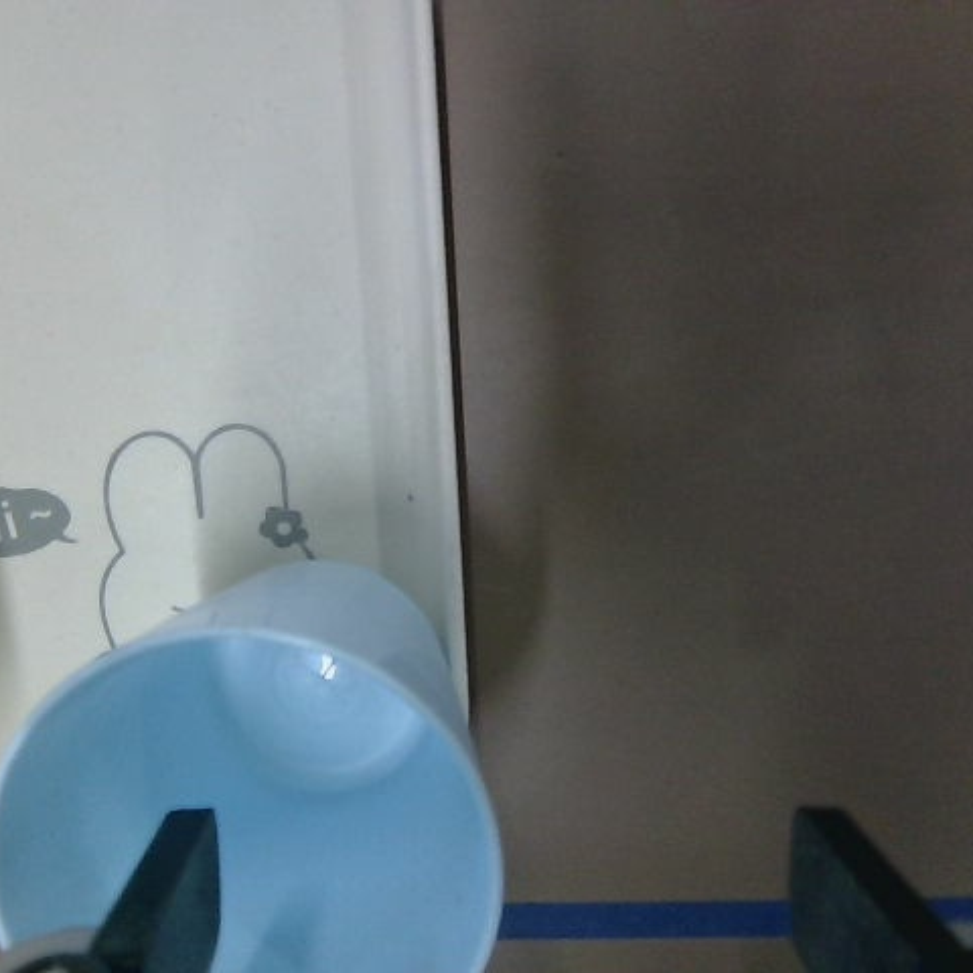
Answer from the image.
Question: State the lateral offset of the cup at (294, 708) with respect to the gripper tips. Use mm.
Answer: Roughly 47mm to the left for the cup at (294, 708).

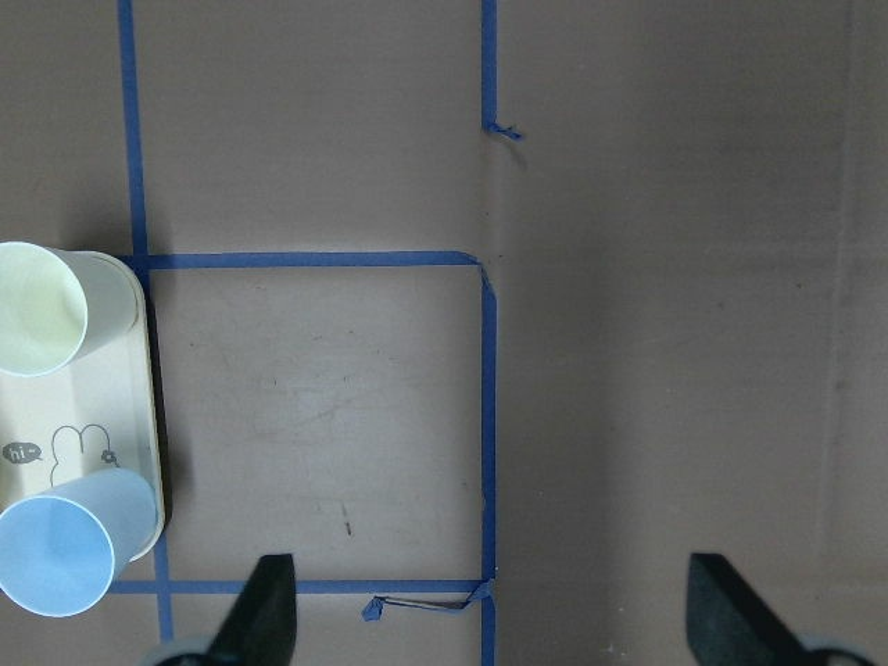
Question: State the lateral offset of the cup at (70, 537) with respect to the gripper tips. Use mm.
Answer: Roughly 275mm to the left for the cup at (70, 537).

